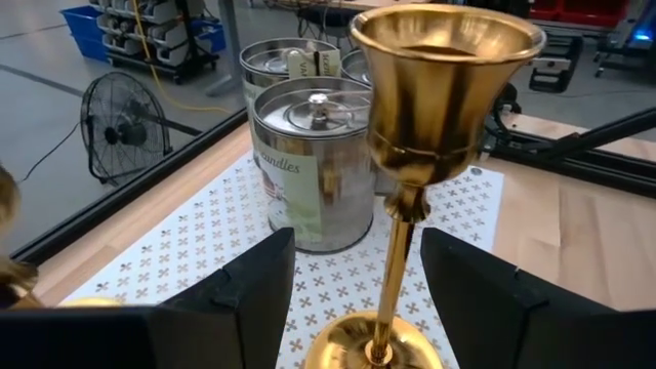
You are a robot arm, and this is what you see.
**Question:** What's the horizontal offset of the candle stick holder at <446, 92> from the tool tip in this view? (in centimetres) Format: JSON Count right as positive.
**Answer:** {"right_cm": 1.2}

